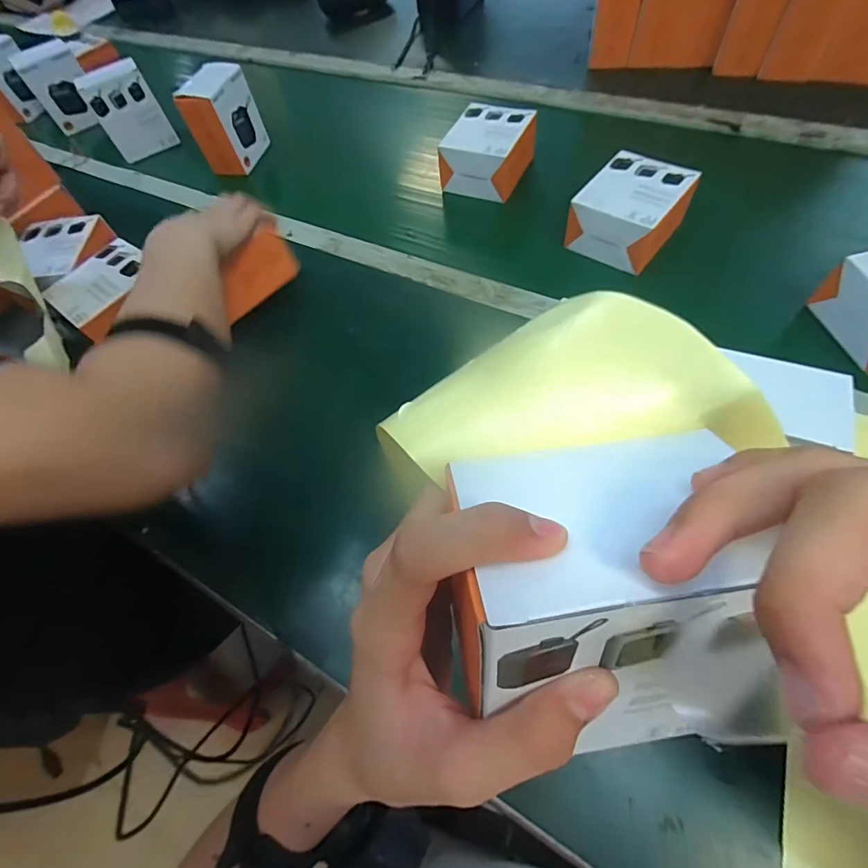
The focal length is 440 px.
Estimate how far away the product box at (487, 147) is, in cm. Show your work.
Endpoints: (487, 104), (487, 200)
Physical size ~ 13.7 cm
Size in the image = 200 - 104 = 96 px
Depth = focal length * physical size / size in the image = 440 * 13.7 / 96 = 62.8 cm
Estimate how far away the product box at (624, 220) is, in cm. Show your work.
Endpoints: (649, 158), (607, 266)
Physical size ~ 14.1 cm
Size in the image = sqrt((649 - 607)**2 + (266 - 158)**2) = 116 px
Depth = focal length * physical size / size in the image = 440 * 14.1 / 116 = 53.5 cm
